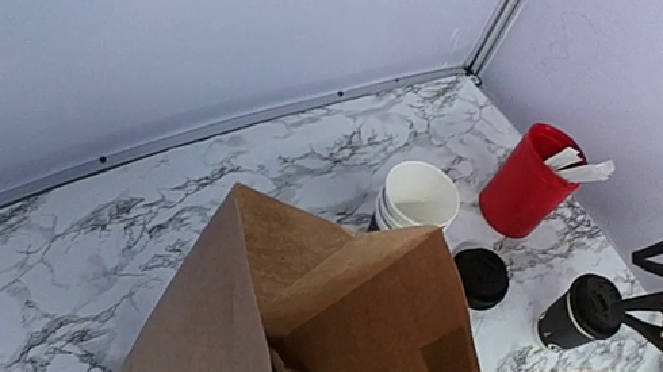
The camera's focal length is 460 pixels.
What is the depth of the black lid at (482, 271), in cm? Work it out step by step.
Physical size ~ 8.1 cm
Edge pixels: (475, 249), (493, 305)
Size in pixels = sqrt((493 - 475)**2 + (305 - 249)**2) = 59 px
Distance from the camera = focal length * physical size / size in pixels = 460 * 8.1 / 59 = 63.2 cm
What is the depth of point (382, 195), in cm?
50.1
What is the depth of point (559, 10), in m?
0.753
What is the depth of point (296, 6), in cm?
58.6
